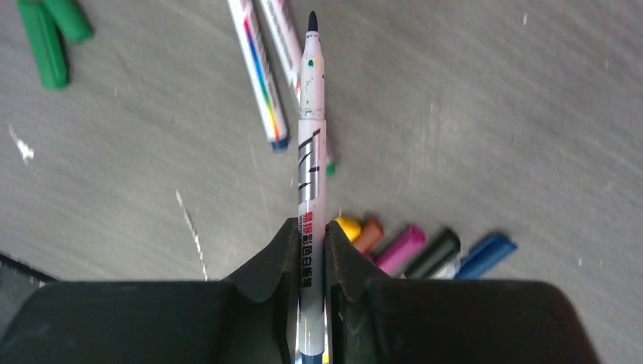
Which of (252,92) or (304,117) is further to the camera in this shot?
(252,92)

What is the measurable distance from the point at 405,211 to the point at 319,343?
0.10 metres

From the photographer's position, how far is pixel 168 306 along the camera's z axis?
0.03 meters

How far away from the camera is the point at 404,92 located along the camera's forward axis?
0.16 metres

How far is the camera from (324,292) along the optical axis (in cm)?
12.1

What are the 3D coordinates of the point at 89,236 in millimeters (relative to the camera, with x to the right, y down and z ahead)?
(-159, 35, 227)

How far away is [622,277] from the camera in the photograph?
0.20 m

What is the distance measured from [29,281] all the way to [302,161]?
268 millimetres

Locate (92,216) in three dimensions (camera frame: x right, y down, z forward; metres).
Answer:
(-0.152, 0.020, 0.218)

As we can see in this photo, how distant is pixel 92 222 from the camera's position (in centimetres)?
22.1

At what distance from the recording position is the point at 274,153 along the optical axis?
0.18m

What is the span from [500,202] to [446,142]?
0.05 meters

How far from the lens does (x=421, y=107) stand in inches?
6.52

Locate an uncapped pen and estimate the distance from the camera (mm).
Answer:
[310, 144], 117 mm

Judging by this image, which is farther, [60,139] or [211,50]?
[60,139]

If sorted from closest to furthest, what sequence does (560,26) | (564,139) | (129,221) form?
(560,26), (564,139), (129,221)

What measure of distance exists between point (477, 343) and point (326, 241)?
8.7 centimetres

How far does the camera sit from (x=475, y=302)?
3.3 cm
